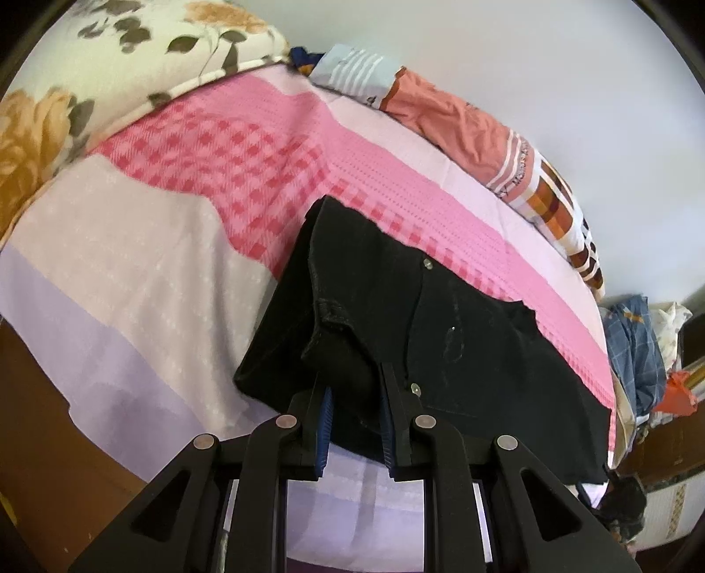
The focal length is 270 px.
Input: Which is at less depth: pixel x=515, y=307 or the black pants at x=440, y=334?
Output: The black pants at x=440, y=334
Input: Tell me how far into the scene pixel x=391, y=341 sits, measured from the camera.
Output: Roughly 190mm
